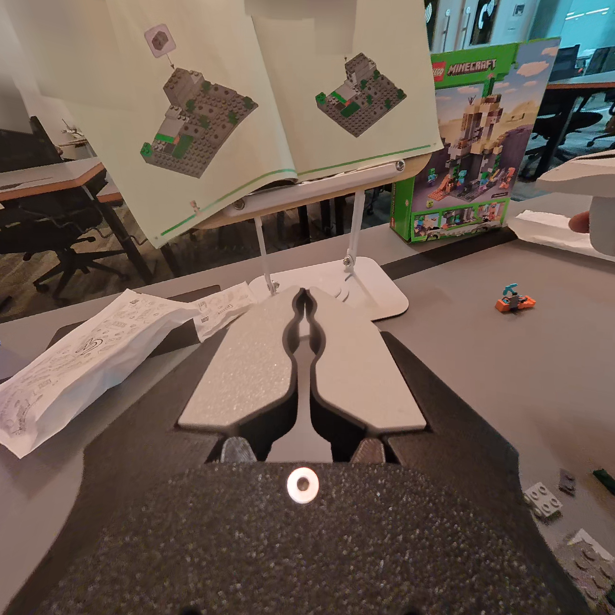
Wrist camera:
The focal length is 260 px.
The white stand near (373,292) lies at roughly 39.3 cm from the camera.
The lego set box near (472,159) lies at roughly 42.7 cm from the camera.
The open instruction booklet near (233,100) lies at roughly 21.5 cm from the camera.
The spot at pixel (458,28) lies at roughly 387.5 cm from the camera.
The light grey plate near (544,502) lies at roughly 18.6 cm from the camera.
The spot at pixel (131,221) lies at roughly 295.6 cm from the camera.
